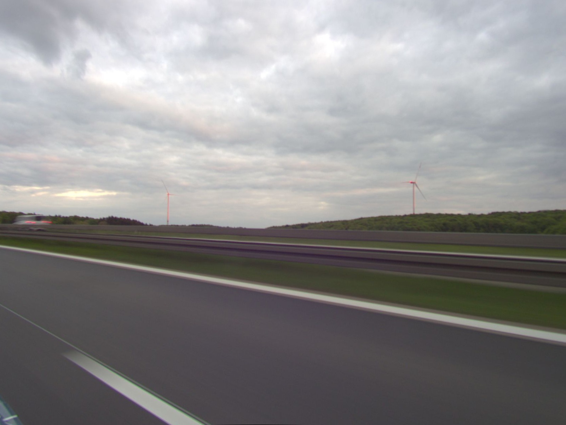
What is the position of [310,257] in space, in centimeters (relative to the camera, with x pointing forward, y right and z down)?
(763, 58, 92)

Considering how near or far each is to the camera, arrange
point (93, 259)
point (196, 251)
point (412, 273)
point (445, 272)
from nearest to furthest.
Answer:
point (445, 272) < point (412, 273) < point (196, 251) < point (93, 259)

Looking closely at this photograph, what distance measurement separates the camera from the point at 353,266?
6965mm

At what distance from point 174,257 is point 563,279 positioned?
9.70 meters

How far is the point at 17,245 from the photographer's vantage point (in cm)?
1820

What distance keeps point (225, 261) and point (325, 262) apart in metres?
3.68

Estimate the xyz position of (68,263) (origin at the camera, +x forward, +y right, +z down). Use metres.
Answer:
(11.28, -7.11, 1.62)

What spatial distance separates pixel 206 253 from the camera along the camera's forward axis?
960cm

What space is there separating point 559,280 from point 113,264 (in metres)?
10.8

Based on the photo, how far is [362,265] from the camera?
679 cm

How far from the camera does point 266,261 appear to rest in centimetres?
901

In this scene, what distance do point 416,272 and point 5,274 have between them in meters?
10.2

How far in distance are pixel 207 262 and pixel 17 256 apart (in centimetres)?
910

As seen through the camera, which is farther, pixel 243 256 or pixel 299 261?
pixel 243 256

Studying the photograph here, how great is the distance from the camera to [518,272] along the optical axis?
5.43m

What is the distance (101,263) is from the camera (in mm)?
11082

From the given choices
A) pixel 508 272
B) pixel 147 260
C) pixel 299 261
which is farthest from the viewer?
pixel 147 260

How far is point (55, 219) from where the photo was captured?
36347 millimetres

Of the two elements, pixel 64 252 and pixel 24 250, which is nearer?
pixel 64 252

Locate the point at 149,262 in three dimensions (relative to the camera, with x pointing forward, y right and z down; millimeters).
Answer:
(10846, -4197, 1511)

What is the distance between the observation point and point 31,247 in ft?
55.7

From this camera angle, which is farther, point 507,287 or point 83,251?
point 83,251

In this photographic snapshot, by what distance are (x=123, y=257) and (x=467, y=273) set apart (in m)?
10.5
